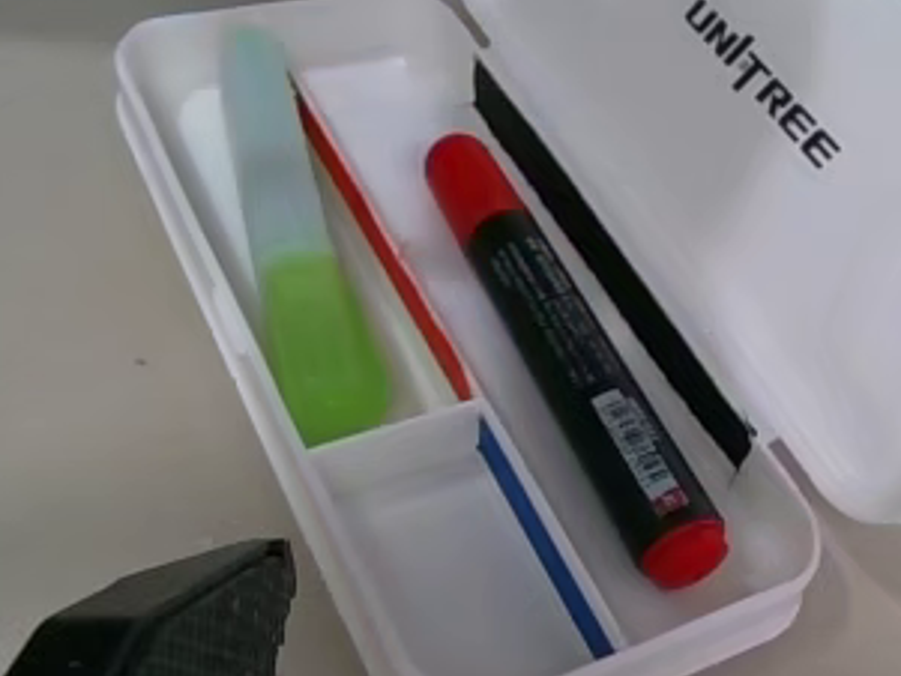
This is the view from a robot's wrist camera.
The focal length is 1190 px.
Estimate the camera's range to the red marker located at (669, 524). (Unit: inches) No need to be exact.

about 9 in

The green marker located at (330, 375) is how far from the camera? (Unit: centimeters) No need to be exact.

about 23 cm

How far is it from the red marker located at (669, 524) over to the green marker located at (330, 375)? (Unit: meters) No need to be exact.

about 0.07 m

